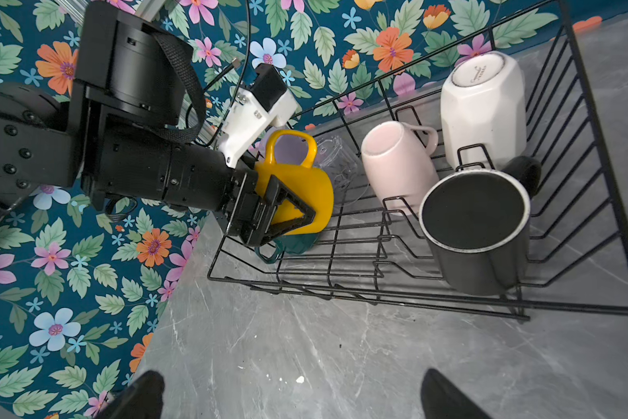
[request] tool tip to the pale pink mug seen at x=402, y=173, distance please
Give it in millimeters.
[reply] The fingertips are 289 mm from the pale pink mug seen at x=402, y=173.
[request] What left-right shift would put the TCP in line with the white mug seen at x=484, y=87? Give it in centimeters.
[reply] Should be 19.5 cm right.
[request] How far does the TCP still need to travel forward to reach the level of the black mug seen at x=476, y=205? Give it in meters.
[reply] Still 0.151 m.
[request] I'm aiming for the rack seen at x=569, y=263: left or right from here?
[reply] For the rack seen at x=569, y=263, it's right.
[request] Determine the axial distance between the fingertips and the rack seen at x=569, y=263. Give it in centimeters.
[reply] About 16.0 cm, forward only.
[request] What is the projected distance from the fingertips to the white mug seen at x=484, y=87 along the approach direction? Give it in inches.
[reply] 9.1 in.
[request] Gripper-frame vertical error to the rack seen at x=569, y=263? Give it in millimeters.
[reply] The TCP, moving up or down in the gripper's own frame to center on the rack seen at x=569, y=263, needs to go 62 mm down.
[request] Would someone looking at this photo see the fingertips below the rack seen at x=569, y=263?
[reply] Yes.
